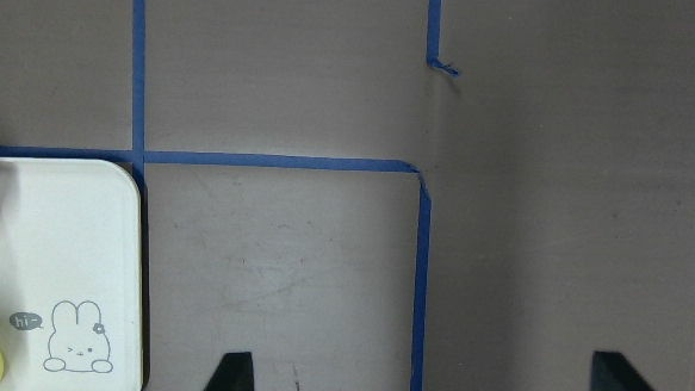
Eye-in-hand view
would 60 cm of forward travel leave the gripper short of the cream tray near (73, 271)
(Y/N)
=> N
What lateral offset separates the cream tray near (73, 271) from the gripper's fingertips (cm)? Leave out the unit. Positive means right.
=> -27.8
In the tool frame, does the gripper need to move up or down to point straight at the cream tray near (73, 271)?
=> down
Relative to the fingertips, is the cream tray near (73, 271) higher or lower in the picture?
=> higher
